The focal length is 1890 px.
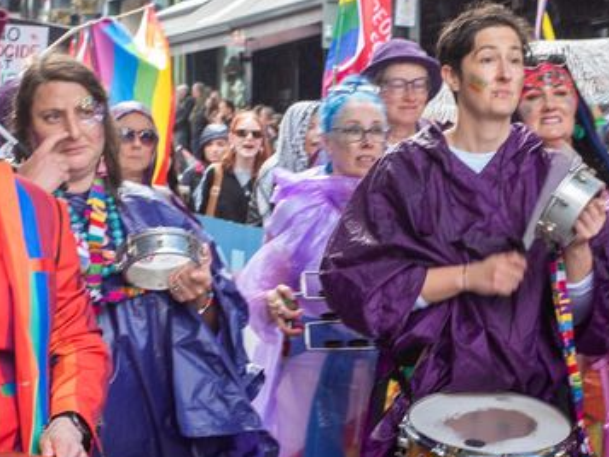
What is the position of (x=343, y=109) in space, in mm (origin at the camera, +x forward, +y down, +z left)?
(6161, -384, -128)

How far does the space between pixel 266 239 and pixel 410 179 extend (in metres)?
1.41

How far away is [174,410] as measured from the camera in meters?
4.89

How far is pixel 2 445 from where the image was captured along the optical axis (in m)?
3.83

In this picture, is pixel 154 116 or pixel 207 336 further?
pixel 154 116

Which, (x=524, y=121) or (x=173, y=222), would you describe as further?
(x=524, y=121)

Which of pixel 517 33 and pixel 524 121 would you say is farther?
pixel 524 121

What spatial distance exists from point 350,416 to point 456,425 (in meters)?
1.32

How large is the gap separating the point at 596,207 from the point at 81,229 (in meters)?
1.31

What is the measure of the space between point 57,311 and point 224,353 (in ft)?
3.39

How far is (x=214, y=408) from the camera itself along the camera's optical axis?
487cm

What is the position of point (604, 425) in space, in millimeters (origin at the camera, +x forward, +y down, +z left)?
(5590, 589, -897)

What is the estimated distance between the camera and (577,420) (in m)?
4.91

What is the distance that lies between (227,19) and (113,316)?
23.4 metres

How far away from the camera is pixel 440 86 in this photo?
730 centimetres

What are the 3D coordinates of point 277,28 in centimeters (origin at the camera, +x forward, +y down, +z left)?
(2562, -268, 36)

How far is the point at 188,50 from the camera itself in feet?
103

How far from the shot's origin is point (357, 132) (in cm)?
617

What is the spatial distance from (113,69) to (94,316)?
1844 millimetres

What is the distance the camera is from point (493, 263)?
4.79 m

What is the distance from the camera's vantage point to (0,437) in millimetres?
3825
